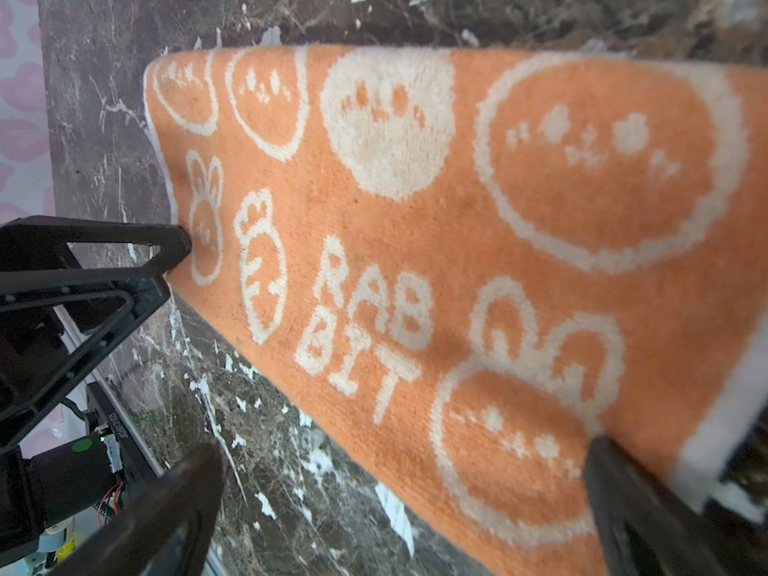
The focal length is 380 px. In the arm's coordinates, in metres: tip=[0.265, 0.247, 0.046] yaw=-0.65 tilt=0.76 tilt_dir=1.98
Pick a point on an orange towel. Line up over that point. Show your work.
Orange towel: at (515, 253)
Going straight down, the gripper lands at: (448, 420)
Gap right in the image ≈ 0.019 m
Gap up in the image ≈ 0.050 m
Image right, in the arm's axes = (cos(yaw), sin(yaw)) = (cos(-0.65), sin(-0.65)) = (0.796, -0.605)
Image up, in the arm's axes = (-sin(yaw), cos(yaw)) = (0.605, 0.796)
Move = gap right × image right + gap up × image up = 0.019 × (0.796, -0.605) + 0.050 × (0.605, 0.796) = (0.045, 0.028) m
Target = tip + move = (0.265, 0.247) + (0.045, 0.028) = (0.310, 0.275) m
Distance to move = √(0.045² + 0.028²) = 0.053 m
Lined up already (within 0.02 m)? 0.053 ≥ 0.02, so no
